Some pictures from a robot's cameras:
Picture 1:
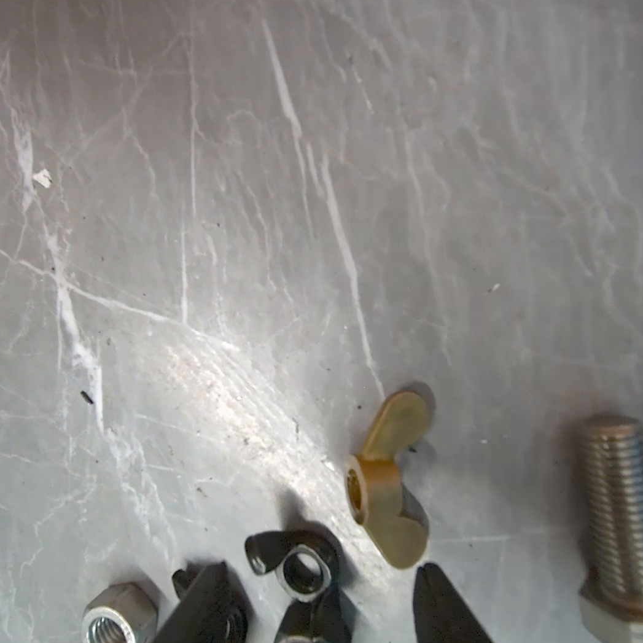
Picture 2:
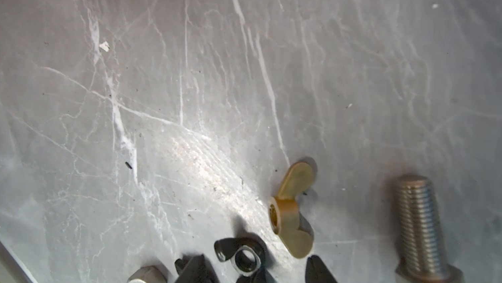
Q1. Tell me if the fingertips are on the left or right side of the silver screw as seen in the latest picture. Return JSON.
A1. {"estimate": "left"}

